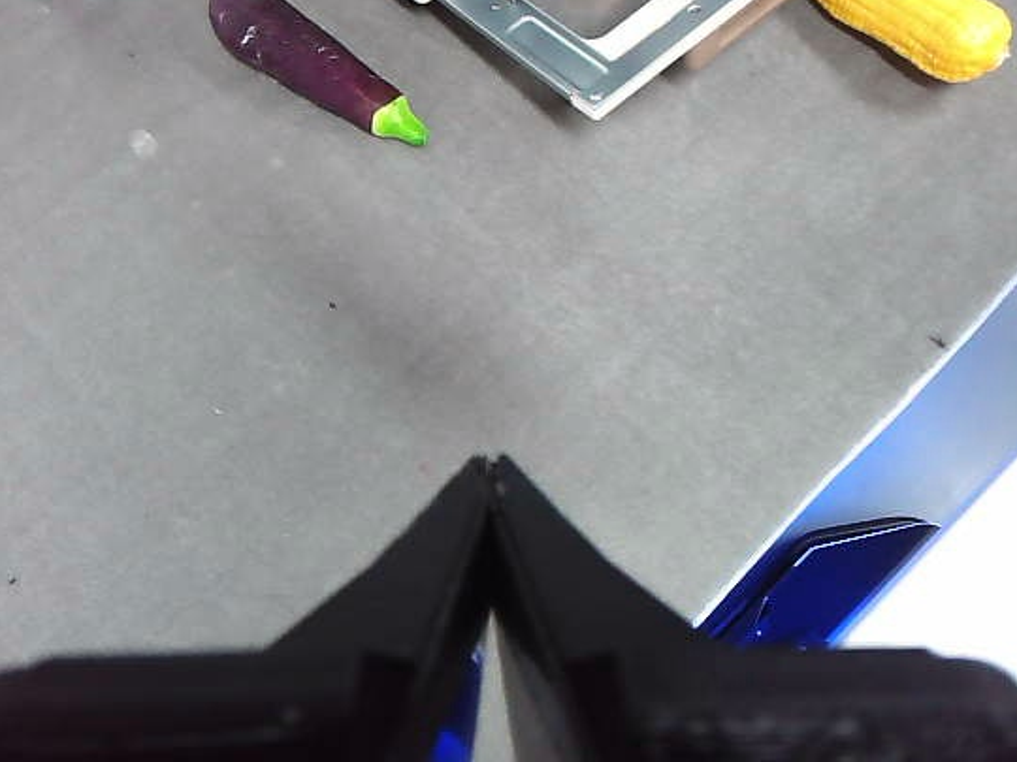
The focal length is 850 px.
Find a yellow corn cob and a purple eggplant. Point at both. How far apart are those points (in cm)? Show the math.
Yellow corn cob: pixel (933, 19), depth ≈ 47.4 cm
Purple eggplant: pixel (258, 27), depth ≈ 52.5 cm
Offset across the image ≈ 38.6 cm
Depth offset = 52.5 - 47.4 = 5.1 cm
Distance = √(offset across the image² + depth offset²) = √(38.6² + 5.1²) = 38.9 cm
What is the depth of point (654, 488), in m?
0.437
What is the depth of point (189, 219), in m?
0.523
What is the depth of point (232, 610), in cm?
43.5
